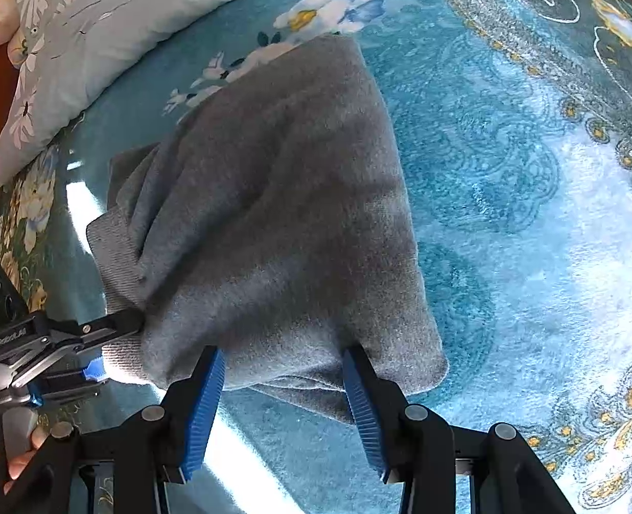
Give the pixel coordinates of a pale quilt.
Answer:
[104,24]

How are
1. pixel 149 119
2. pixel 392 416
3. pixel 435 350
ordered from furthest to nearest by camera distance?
1. pixel 149 119
2. pixel 435 350
3. pixel 392 416

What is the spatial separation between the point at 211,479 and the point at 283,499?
2.75 inches

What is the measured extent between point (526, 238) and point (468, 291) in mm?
50

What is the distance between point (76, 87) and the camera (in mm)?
301

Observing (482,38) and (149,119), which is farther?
(149,119)

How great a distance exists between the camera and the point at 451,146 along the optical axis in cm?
18.0

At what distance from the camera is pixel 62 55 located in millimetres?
300

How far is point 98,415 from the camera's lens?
0.276 meters

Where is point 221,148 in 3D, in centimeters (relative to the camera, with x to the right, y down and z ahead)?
(-5.5, -6.6, 17.4)

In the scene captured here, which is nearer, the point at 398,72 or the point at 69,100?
the point at 398,72

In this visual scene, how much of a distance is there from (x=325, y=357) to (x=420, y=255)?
8.6 cm

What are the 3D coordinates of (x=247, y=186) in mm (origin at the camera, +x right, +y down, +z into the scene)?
(-38, -39, 168)

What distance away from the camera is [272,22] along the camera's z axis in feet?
0.813

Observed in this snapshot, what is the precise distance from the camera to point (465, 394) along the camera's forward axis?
0.523 feet

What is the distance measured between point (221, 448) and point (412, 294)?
0.196m

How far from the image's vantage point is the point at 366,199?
0.468 feet

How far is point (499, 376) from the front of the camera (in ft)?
0.504
